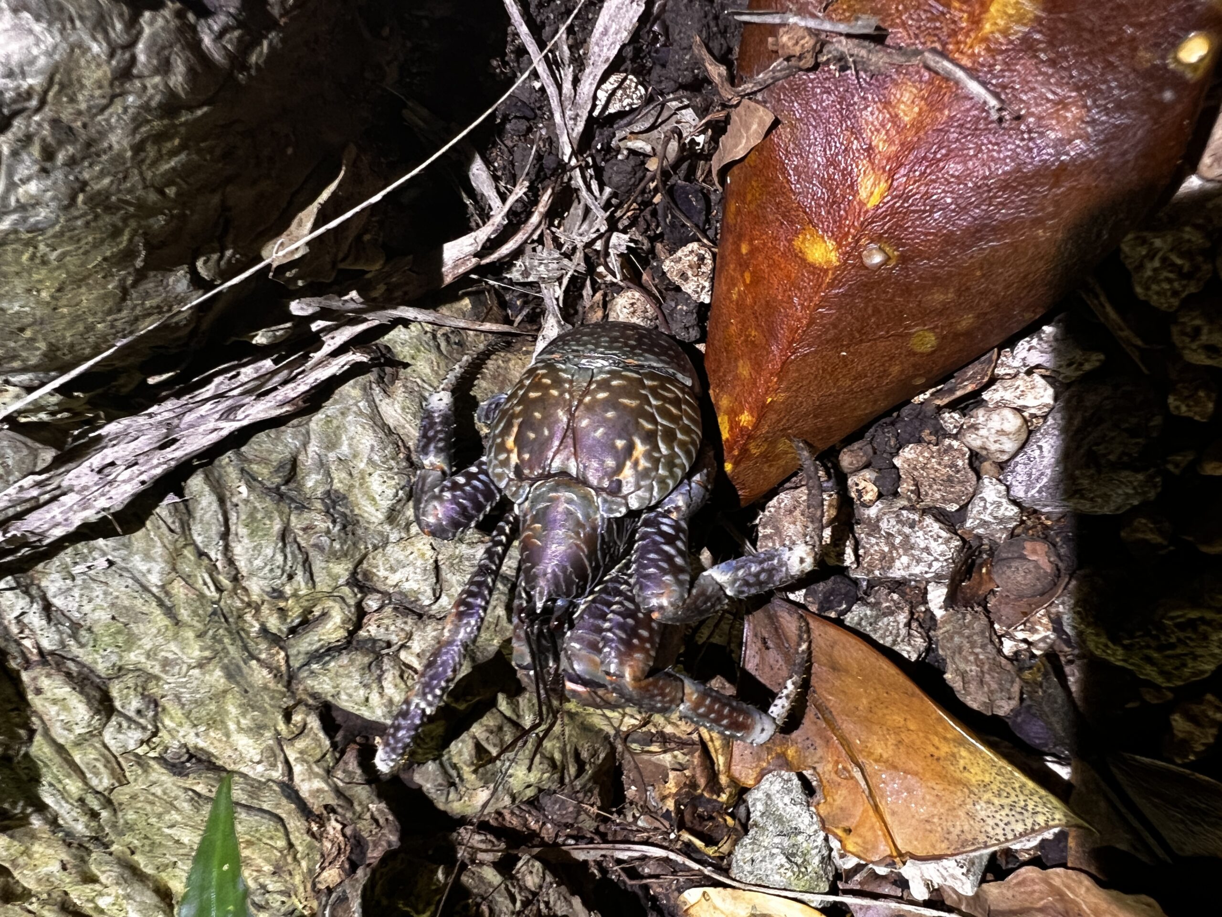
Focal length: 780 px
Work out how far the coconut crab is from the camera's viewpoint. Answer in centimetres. 23.2
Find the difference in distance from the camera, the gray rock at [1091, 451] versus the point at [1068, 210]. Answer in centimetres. 3.3
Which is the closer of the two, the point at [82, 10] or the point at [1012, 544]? point at [82, 10]
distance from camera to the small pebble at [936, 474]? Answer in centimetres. 23.5
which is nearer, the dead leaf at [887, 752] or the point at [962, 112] point at [962, 112]
